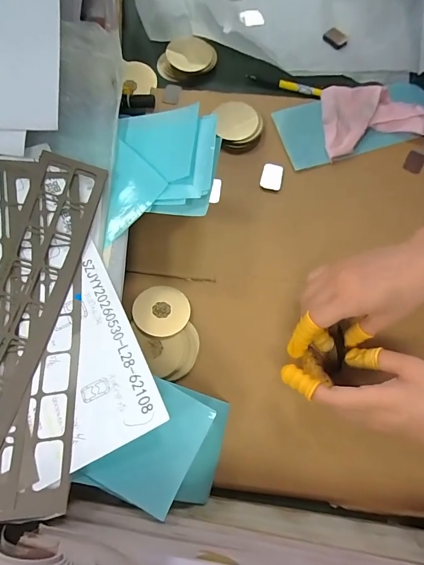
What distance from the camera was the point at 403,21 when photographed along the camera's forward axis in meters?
0.509

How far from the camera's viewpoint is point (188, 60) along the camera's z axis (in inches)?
19.61

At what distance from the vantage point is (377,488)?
332 millimetres

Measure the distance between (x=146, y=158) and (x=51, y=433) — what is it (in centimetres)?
27.0

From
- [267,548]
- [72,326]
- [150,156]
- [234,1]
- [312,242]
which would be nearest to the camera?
[267,548]

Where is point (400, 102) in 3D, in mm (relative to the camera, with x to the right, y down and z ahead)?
(244, -234, 469)

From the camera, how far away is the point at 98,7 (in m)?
0.417

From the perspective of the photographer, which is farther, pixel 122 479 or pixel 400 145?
pixel 400 145

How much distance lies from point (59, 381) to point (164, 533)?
141mm

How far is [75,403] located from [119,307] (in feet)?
0.293

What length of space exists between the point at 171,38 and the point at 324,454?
1.781 feet

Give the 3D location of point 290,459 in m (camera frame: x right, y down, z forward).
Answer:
(0.076, 0.171, 0.341)

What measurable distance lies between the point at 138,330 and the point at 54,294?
90 mm

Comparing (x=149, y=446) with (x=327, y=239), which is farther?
(x=327, y=239)

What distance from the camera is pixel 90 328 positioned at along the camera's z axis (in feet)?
1.010

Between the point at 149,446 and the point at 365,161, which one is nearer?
the point at 149,446

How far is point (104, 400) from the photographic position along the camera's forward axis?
0.276 metres

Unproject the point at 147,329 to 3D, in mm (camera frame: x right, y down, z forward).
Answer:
(-67, 49, 362)

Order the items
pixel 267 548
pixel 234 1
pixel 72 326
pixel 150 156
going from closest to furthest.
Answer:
pixel 267 548
pixel 72 326
pixel 150 156
pixel 234 1

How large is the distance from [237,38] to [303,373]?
443 mm

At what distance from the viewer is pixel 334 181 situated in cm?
44.3

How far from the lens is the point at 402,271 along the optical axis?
1.027 ft

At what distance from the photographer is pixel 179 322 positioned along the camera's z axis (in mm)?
372
